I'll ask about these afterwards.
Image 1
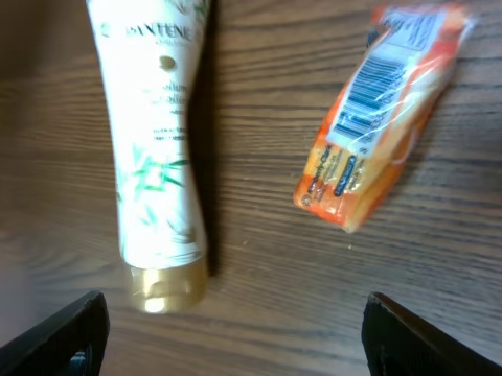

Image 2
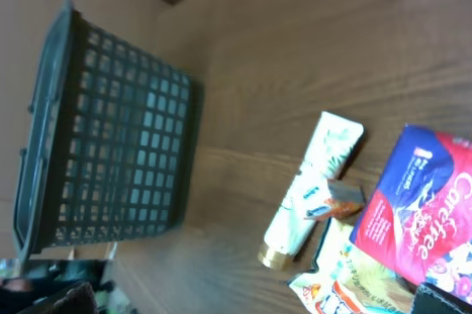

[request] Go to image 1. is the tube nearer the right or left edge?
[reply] Left
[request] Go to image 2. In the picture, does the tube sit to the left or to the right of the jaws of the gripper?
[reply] Right
